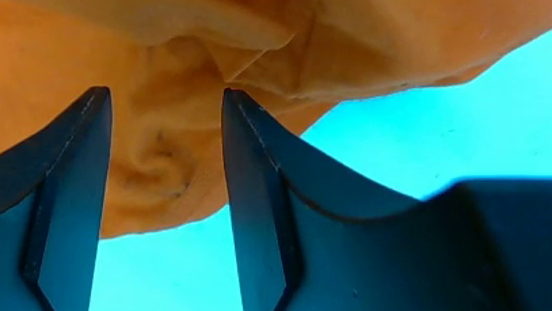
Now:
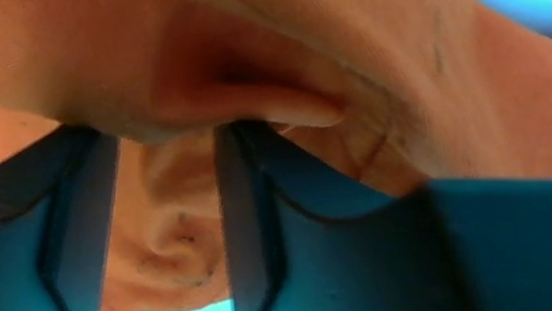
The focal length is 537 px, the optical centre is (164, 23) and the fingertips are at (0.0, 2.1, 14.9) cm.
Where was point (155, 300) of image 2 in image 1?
[140, 218]
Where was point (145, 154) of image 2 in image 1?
[125, 66]
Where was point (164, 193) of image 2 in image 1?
[143, 104]
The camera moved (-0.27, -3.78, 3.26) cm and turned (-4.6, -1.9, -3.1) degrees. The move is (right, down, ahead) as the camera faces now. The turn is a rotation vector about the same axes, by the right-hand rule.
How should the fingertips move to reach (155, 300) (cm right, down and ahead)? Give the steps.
In image 1: (140, 218)
Lens distortion: small
Corrected for the turn = (140, 218) rotated by (4.6, 1.9, 3.1) degrees = (149, 169)
Disparity in y = 169 - 300 = -131 px
Pixels from centre = 169 - 23 = 146 px
Depth = (focal length · move down - pixels from centre · move ahead) / disparity = (537 · (-3.78) - 146 · 3.26) / (-131) = (-2029.86 - 475.96) / (-131) = -2505.82 / (-131) = 19.1 cm
Right of the camera = (x - centre x) · depth / focal length = (155 - 164) · 19.1 / 537 = -0.3 cm
Down from the camera = (y - centre y) · depth / focal length = (300 - 23) · 19.1 / 537 = 9.9 cm
Offset = (right, down, depth) - fingertips = (-0.3, 9.9, 19.1) - (0.0, 2.1, 14.9) = (-0.3, 7.8, 4.2) cm
Is that point where the fingertips would close? no
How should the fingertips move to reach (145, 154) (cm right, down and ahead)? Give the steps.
In image 1: (125, 66)
Lens distortion: small
Corrected for the turn = (125, 66) rotated by (4.6, 1.9, 3.1) degrees = (142, 21)
Disparity in y = 21 - 154 = -133 px
Pixels from centre = 21 - 23 = -2 px
Depth = (focal length · move down - pixels from centre · move ahead) / disparity = (537 · (-3.78) - (-2) · 3.26) / (-133) = (-2029.86 - (-6.52)) / (-133) = -2023.34 / (-133) = 15.2 cm
Right of the camera = (x - centre x) · depth / focal length = (145 - 164) · 15.2 / 537 = -0.5 cm
Down from the camera = (y - centre y) · depth / focal length = (154 - 23) · 15.2 / 537 = 3.7 cm
Offset = (right, down, depth) - fingertips = (-0.5, 3.7, 15.2) - (0.0, 2.1, 14.9) = (-0.5, 1.6, 0.3) cm
Is that point where the fingertips would close? maybe
